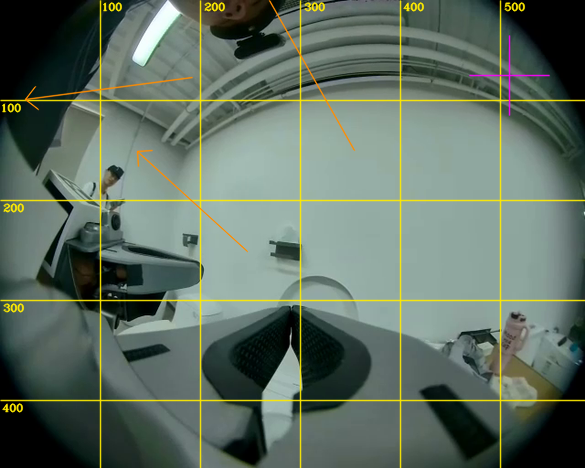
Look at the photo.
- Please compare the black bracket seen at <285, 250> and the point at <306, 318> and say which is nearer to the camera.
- the point at <306, 318>
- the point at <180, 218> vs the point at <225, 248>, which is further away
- the point at <180, 218>
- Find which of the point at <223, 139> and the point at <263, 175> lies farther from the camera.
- the point at <223, 139>
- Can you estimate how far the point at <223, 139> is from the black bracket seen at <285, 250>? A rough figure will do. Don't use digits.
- one hundred sixty-eight centimetres
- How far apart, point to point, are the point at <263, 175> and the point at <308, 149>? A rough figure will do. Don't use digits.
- forty centimetres
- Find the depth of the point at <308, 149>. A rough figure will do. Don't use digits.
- ninety centimetres
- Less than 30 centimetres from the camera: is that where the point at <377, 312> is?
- no
